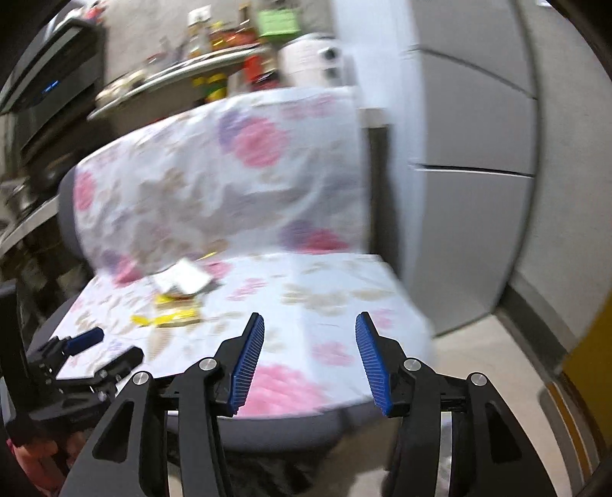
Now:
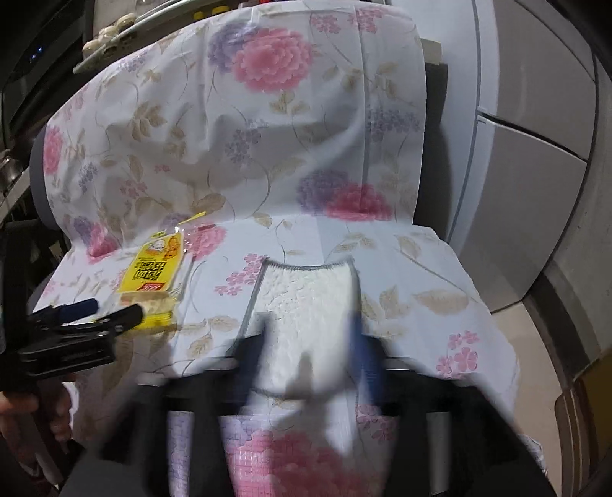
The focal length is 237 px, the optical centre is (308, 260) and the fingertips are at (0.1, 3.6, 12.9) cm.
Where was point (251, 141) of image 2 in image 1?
[247, 202]
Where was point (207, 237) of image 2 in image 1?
[218, 269]
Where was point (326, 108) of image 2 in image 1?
[296, 178]
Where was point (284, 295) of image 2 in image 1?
[271, 300]
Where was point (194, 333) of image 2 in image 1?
[216, 321]
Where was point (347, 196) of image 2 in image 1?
[315, 238]
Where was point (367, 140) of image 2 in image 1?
[325, 198]
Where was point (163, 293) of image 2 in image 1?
[191, 301]
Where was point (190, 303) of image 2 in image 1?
[211, 306]
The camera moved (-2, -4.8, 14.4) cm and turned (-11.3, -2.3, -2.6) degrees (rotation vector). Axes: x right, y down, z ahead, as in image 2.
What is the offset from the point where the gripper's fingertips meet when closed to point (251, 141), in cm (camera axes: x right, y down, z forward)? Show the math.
Same point in image 1: (247, 202)
Lens distortion: too large to triangulate
Depth by eye ≈ 28.0 cm
Right of the camera ≈ -7.5 cm
Down from the camera ≈ -15.9 cm
Offset = (right, down, depth) - fingertips = (-7.5, -15.9, 28.0) - (0.1, 3.6, 12.9) = (-7.6, -19.5, 15.1) cm
Is that point where the fingertips would close? no
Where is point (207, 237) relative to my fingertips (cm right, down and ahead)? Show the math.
Same point in image 1: (218, 269)
Lens distortion: too large to triangulate
Depth by eye ≈ 31.7 cm
Right of the camera ≈ -14.5 cm
Down from the camera ≈ -3.3 cm
Offset = (right, down, depth) - fingertips = (-14.5, -3.3, 31.7) - (0.1, 3.6, 12.9) = (-14.6, -6.9, 18.8) cm
Is that point where the fingertips would close? no
